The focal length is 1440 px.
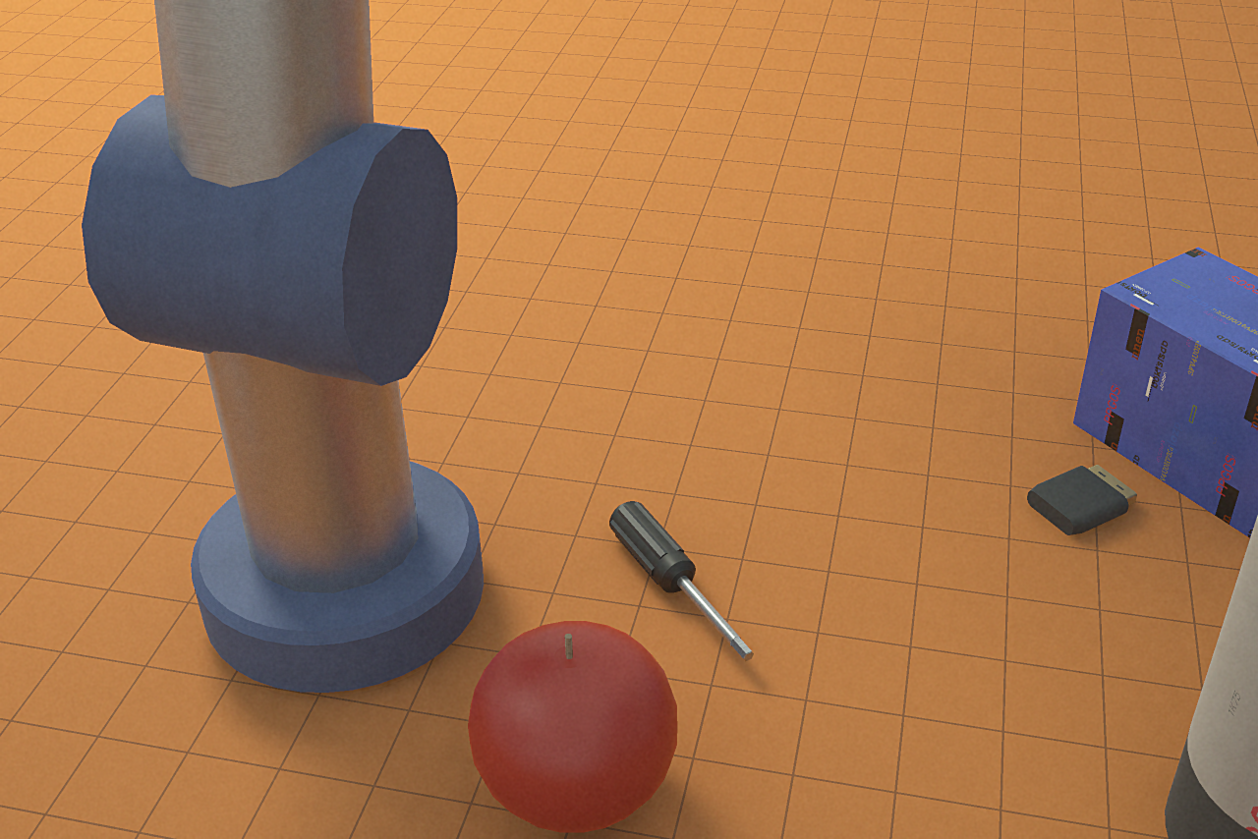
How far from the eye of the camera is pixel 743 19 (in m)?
1.166

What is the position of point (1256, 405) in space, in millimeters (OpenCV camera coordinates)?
(272, -6, 625)

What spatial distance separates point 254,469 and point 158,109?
5.42 inches

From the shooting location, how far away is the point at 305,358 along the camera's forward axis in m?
0.500

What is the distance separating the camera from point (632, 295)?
2.727 ft

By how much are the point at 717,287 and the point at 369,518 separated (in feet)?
1.073

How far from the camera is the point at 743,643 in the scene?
591 millimetres

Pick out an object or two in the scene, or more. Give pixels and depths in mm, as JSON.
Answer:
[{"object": "plug", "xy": [1081, 499], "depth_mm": 663}]

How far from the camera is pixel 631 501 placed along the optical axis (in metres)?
0.656

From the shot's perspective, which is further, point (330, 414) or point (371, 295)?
point (330, 414)

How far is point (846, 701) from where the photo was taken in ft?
1.904

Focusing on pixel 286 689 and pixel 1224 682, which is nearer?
pixel 1224 682

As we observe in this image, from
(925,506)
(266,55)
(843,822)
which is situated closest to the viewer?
(266,55)

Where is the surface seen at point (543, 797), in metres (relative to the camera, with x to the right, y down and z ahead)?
(-0.030, 0.130, 0.495)

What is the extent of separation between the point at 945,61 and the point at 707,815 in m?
0.726

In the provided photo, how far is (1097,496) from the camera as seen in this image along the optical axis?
665 mm

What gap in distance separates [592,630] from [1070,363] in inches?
14.46

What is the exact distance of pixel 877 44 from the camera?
1.120 metres
